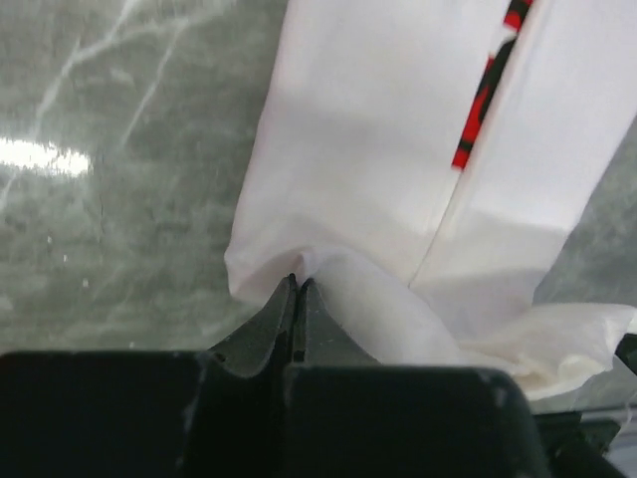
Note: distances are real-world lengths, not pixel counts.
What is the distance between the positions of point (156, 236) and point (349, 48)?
0.130 meters

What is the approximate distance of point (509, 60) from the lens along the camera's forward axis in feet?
0.715

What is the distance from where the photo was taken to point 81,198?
0.173 metres

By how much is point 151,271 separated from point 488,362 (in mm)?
211

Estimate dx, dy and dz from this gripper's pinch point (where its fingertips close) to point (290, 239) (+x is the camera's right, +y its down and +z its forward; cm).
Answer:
(-0.9, -1.9, 6.3)

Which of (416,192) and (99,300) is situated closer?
(99,300)

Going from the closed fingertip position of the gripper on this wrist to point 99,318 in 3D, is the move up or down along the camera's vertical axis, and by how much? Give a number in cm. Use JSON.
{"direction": "down", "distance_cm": 2.2}

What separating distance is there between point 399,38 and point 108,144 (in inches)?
5.73

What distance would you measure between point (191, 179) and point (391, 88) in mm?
111

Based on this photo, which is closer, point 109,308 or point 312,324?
point 312,324

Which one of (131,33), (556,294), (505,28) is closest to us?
(131,33)

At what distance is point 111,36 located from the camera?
15.3 cm

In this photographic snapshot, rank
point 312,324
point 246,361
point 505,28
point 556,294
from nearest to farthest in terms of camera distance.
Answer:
point 246,361
point 312,324
point 505,28
point 556,294

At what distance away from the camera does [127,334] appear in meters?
0.208

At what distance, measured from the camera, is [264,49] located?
17.4cm

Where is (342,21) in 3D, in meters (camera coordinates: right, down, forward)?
(0.012, -0.102, 0.179)

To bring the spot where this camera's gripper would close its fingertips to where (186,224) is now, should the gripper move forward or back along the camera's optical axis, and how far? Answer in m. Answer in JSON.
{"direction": "forward", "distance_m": 0.045}

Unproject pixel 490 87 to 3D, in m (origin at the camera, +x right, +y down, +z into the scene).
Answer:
(0.099, -0.088, 0.221)

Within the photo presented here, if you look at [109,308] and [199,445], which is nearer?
[199,445]

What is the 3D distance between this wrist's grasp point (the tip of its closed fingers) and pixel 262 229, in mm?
65

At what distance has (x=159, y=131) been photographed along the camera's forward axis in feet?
0.568

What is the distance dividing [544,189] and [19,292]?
31.4 cm

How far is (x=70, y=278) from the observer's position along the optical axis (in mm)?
185

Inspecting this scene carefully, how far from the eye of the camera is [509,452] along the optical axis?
0.029m

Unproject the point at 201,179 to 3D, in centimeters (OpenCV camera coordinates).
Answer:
(-5.6, -3.0, 18.8)

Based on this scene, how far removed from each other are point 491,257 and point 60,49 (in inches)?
10.62

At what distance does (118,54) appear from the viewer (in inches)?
6.15
